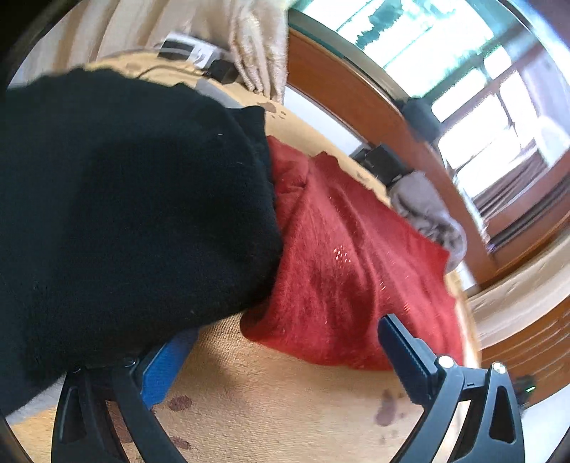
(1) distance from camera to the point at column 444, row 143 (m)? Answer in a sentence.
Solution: The z-distance from the camera to the point at column 444, row 143 is 0.494 meters.
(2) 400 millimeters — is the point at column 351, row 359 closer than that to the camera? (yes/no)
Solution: yes
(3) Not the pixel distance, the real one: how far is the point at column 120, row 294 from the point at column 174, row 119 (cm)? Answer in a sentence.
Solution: The distance of the point at column 120, row 294 from the point at column 174, row 119 is about 11.0 centimeters.
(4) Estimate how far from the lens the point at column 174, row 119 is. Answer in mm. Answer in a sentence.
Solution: Looking through the camera, the point at column 174, row 119 is about 108 millimeters away.
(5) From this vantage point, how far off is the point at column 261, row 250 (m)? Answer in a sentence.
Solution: The distance from the camera to the point at column 261, row 250 is 0.115 meters.
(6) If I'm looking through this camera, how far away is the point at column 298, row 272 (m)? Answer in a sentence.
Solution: The z-distance from the camera to the point at column 298, row 272 is 0.127 meters.
